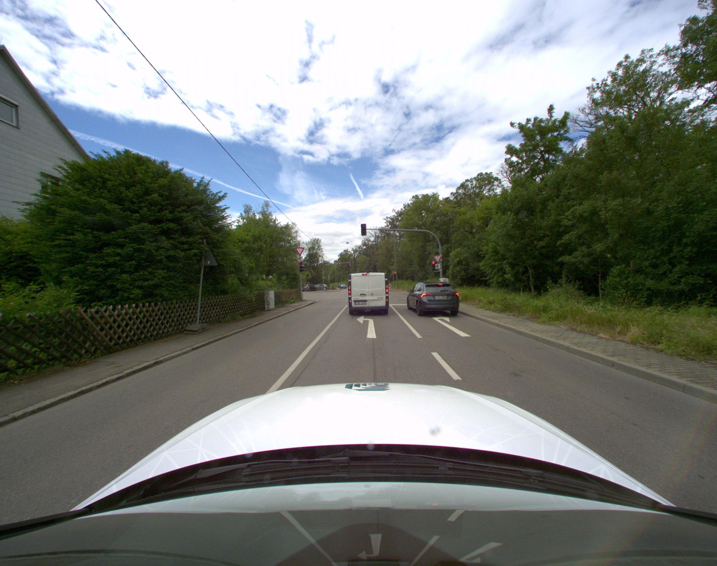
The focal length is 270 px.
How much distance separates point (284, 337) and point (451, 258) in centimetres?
2388

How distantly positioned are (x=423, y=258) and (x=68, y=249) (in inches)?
1467

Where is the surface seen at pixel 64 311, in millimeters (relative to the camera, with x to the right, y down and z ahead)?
(-6401, 636, 5741)

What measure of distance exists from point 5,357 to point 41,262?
4.95 metres

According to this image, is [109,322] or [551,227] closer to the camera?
[109,322]

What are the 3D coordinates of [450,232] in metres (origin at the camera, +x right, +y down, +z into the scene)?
(9.57, -5.30, 29.44)

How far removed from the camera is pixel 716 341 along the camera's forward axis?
14.3 feet

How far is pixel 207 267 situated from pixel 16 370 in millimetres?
5376

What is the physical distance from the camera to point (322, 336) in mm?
7432

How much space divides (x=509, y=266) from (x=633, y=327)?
1364 cm

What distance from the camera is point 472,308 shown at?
13.0 m

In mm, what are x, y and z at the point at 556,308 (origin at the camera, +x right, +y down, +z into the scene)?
(6025, 835, 8396)

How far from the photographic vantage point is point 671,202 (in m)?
8.86

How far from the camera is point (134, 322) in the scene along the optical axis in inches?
269

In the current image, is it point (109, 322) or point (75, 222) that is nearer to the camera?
point (109, 322)

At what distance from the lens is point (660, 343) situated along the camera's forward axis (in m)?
5.07

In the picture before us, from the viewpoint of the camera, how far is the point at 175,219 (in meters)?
8.19

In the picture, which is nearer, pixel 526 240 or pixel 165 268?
pixel 165 268

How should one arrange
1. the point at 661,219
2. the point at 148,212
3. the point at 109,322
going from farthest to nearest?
the point at 661,219
the point at 148,212
the point at 109,322

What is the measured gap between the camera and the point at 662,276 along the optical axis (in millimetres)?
9550

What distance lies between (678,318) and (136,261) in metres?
13.5

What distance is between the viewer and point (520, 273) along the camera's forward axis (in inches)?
723

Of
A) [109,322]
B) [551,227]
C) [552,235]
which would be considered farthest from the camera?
[552,235]
